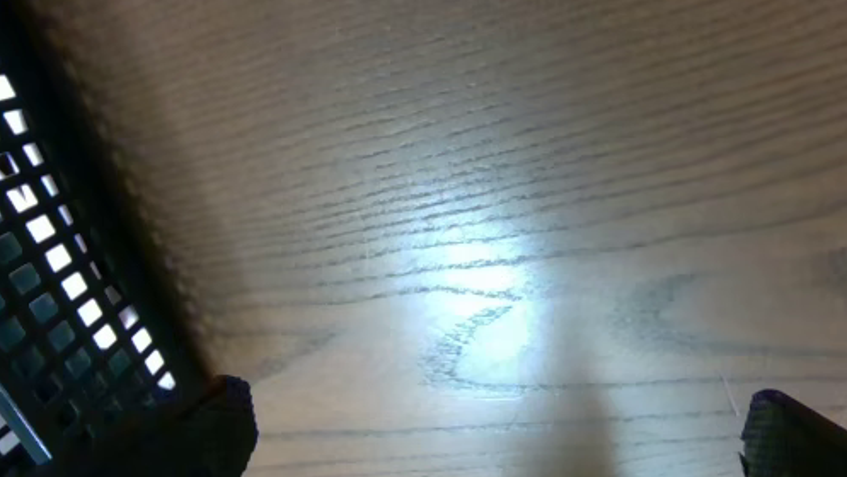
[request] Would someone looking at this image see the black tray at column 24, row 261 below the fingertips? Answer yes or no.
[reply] no
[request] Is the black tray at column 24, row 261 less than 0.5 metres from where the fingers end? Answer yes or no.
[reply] yes
